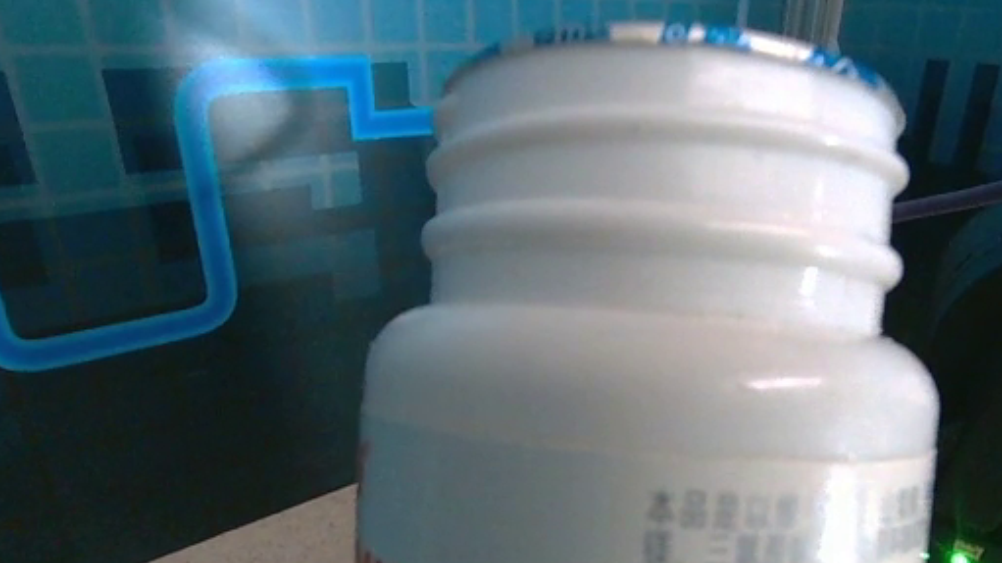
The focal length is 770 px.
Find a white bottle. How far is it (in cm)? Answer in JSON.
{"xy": [648, 458], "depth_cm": 4.5}
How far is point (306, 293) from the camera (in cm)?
49.8
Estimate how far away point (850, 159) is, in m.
0.053
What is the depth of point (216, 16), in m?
0.409
